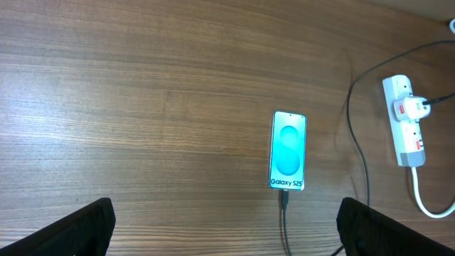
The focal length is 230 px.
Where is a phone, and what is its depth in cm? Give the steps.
Location: (286, 173)
Edges: (286, 188), (290, 113)
Span in pixels = sqrt((290 - 286)^2 + (188 - 113)^2) = 75 px
Actual span: about 14.3 cm
Depth = focal length * actual span / span in pixels = 230 * 14.3 / 75 = 43.9 cm
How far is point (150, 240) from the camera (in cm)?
36.0
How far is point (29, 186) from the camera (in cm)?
32.8
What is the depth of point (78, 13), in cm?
38.0
